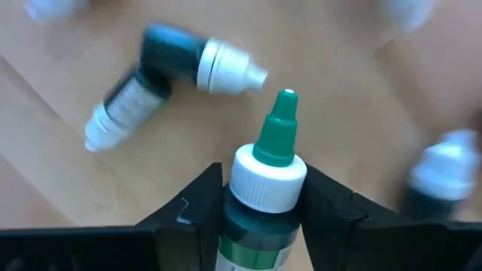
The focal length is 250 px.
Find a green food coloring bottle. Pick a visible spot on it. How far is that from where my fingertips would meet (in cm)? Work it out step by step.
Where the fingertips would meet: pixel (264, 177), depth ≈ 10.9 cm
Green food coloring bottle: pixel (265, 161), depth ≈ 8.4 cm
Forward = object depth - fingertip depth = 8.4 - 10.9 = -2.5 cm
Right of the fingertips ≈ -0.2 cm
Down from the fingertips ≈ -1.0 cm
Straight-line distance = √(forward² + right² + down²) = √((-2.5)² + (-0.2)² + (-1.0)²) = 2.7 cm
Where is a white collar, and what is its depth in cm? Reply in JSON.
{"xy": [267, 181], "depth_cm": 8.0}
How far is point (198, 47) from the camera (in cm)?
9.0
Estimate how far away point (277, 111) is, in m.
0.08
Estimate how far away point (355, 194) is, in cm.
7.5
